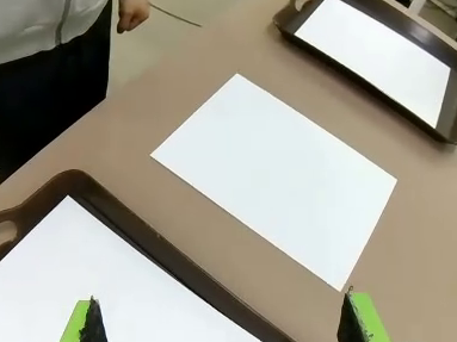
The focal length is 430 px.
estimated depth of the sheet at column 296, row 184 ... 22.5 in.
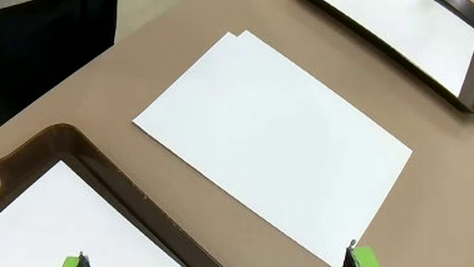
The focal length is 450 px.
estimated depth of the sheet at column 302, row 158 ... 21.7 in.
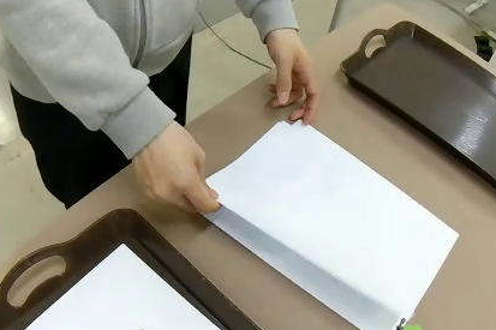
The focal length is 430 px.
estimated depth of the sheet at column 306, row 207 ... 22.4 in.
